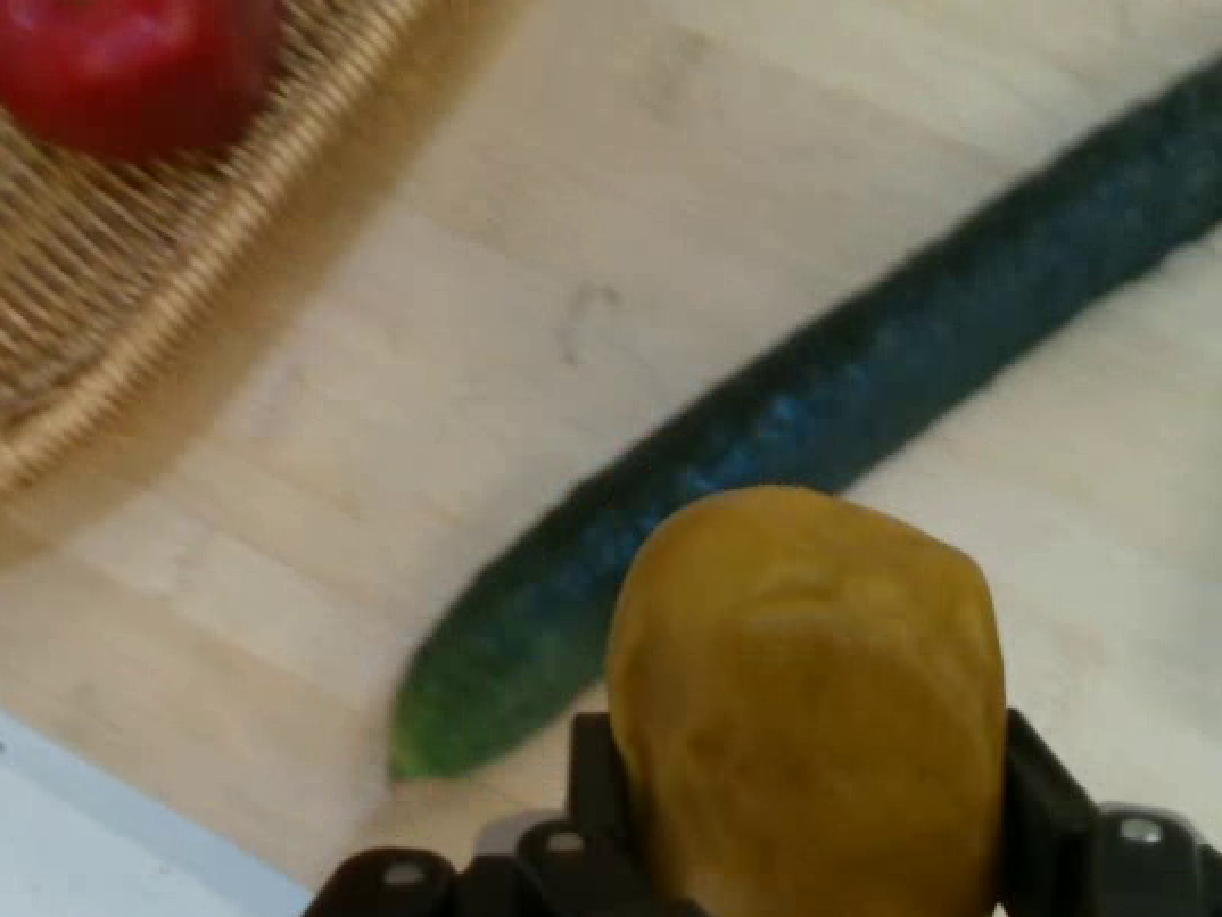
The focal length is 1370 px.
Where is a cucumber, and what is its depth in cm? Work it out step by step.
Pixel: (847, 387)
Edge pixels: (783, 341), (873, 462)
Apparent size = √((873 - 783)² + (462 - 341)²) = 151 px
Actual size ≈ 3.4 cm
Depth = focal length × actual size / apparent size = 1370 × 3.4 / 151 = 30.8 cm
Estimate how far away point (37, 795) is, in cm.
36.3
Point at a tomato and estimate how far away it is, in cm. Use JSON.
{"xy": [128, 80], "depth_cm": 31.3}
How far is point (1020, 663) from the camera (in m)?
0.33
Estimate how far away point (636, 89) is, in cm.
36.0
